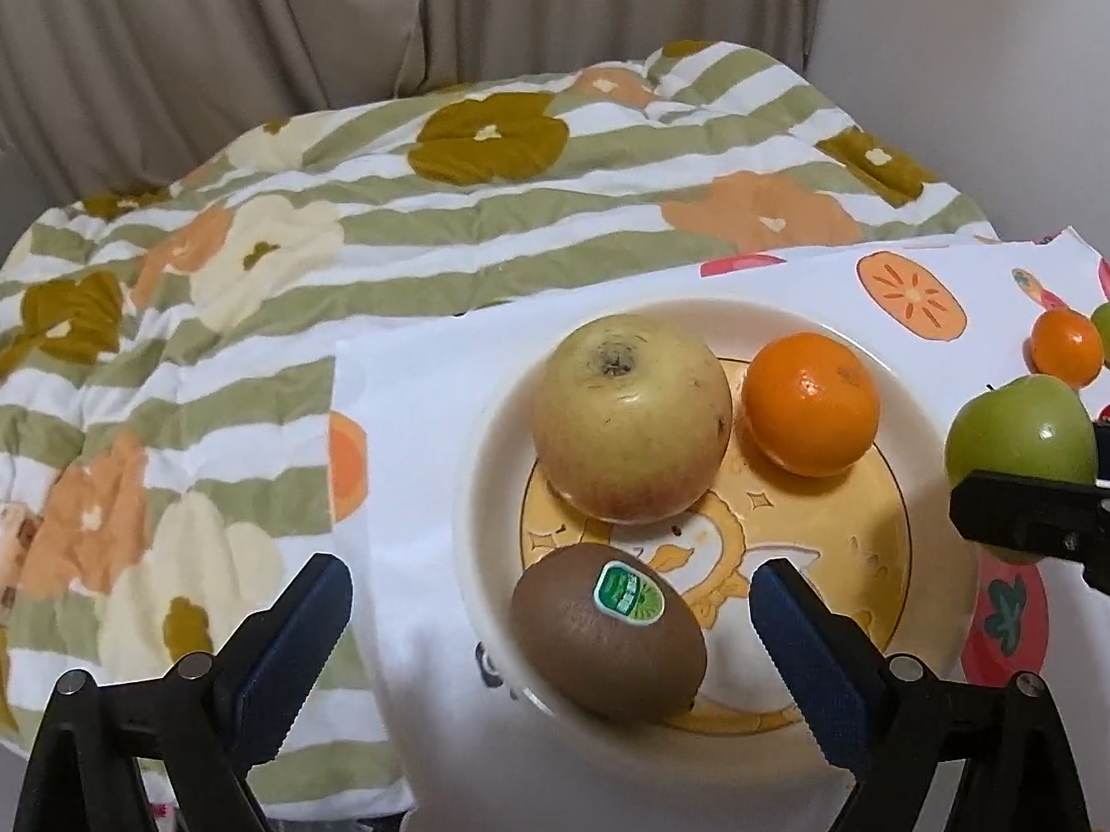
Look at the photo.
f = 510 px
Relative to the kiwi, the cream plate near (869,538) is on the right in the image.
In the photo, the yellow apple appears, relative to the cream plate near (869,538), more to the left.
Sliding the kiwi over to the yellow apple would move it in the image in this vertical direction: up.
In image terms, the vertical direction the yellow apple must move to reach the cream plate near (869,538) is down.
